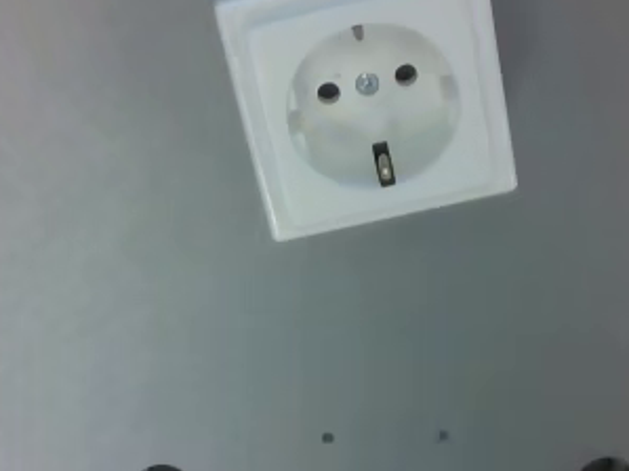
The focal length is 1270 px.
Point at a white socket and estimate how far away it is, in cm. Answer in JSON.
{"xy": [358, 34], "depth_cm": 29.0}
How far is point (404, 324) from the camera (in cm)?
37.8
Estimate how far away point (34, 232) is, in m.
0.363
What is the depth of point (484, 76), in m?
0.292
